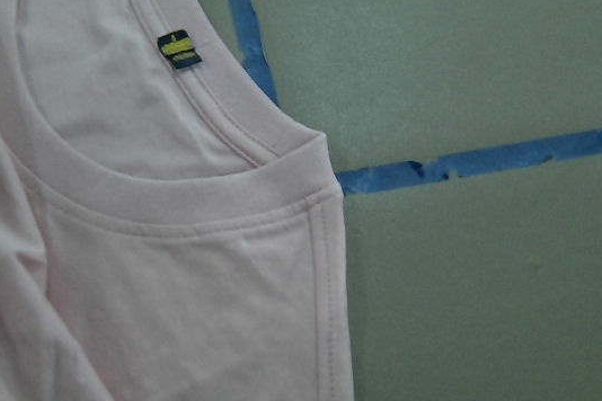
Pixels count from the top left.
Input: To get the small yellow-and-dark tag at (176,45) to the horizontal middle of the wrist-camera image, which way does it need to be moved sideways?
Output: right
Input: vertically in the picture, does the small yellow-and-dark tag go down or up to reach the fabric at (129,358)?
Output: down
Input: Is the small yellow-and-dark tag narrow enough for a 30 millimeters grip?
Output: yes
